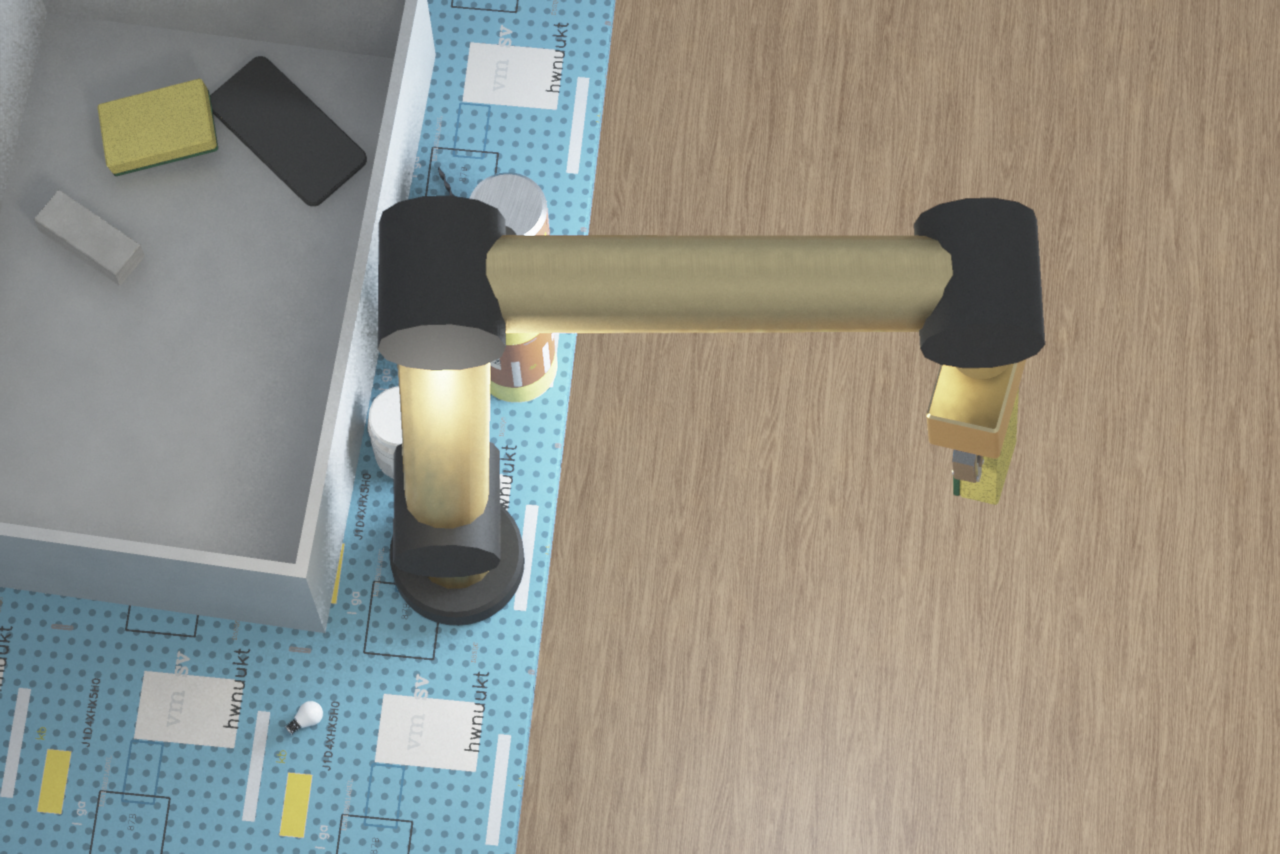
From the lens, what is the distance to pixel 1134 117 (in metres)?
4.296

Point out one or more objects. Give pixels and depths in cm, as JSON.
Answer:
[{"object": "bulb", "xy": [305, 717], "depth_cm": 308.7}]

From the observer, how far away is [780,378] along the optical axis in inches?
164.60

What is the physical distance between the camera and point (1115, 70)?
4.319 metres

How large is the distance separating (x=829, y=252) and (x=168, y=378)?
0.909 metres

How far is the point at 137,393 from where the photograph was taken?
126.60 inches

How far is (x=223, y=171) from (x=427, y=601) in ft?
1.627

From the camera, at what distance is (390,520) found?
317.2cm

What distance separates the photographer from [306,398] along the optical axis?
321.2 centimetres

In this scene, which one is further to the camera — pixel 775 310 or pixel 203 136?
pixel 203 136

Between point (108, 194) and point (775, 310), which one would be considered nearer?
point (775, 310)

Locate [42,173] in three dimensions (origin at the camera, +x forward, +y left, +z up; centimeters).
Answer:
(329.5, 58.2, 24.7)

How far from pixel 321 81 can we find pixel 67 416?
418 mm

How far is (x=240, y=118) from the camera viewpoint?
3304 mm

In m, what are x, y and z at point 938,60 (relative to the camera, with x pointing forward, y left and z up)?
(4.327, -0.382, 0.469)

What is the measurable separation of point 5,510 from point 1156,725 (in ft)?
4.929

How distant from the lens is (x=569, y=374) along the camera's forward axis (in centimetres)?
322.2
